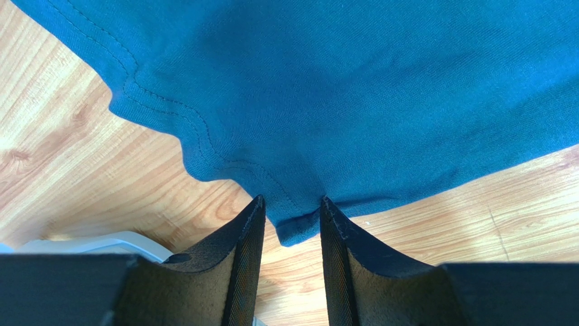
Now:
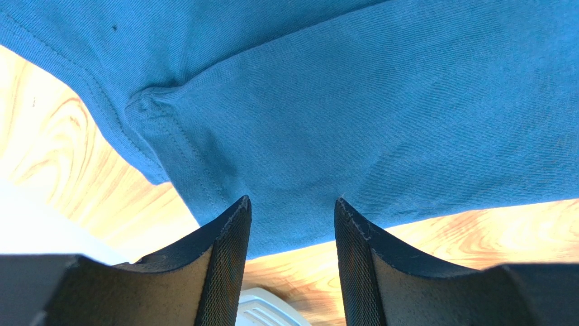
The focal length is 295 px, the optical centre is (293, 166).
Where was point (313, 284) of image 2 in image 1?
[198, 218]
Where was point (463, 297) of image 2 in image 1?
on the gripper
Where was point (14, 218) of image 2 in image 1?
out of view
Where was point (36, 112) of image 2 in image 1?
out of view
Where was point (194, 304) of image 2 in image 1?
on the gripper
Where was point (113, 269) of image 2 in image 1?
on the gripper
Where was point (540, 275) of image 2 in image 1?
on the gripper
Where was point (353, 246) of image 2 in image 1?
on the gripper
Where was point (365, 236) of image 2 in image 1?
on the gripper
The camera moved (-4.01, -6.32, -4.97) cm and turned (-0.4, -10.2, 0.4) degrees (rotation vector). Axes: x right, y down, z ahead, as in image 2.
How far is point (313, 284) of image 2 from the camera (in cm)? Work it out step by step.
Match in image 1: (198, 218)
Lens distortion: small
Without the rotation = (198, 218) rotated by (0.4, 10.2, -0.4) degrees = (254, 214)
Disparity in y = 214 − 284 = -70 px
Pixels from centre = 214 − 166 = 48 px
Depth = (focal length × move down − pixels from centre × move ahead) / disparity = (295 × (-6.32) − 48 × (-4.97)) / (-70) = (-1864.4 − (-238.56)) / (-70) = -1625.84 / (-70) = 23.2 cm
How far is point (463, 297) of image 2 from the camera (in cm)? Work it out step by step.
Match in image 1: it moves with the camera, so can't triangulate
Estimated depth ≈ 4.2 cm
